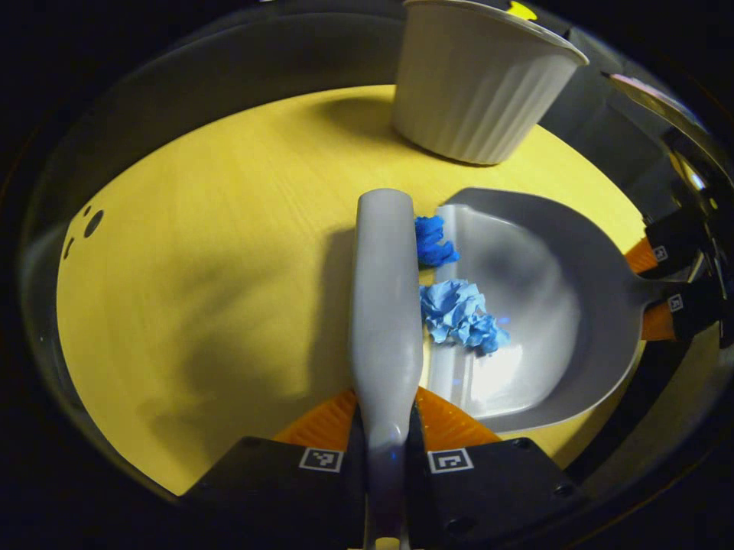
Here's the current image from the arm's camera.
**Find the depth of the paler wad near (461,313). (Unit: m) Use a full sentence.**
The paler wad near (461,313) lies at roughly 0.149 m from the camera.

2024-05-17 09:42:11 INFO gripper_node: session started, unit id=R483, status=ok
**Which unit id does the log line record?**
The log line records unit id R483.

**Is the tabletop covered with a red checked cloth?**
No, the tabletop is bare and yellow.

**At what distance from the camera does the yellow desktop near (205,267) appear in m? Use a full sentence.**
The yellow desktop near (205,267) appears at a camera distance of 0.168 m.

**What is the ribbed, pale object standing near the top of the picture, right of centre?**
A whitish bin or bucket

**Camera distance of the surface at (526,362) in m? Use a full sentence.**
The z-distance from the camera to the surface at (526,362) is 0.152 m.

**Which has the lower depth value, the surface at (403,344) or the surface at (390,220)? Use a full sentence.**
From the camera's viewpoint, the closer of the surface at (403,344) and the surface at (390,220) is the surface at (403,344).

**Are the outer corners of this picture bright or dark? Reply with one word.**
Dark

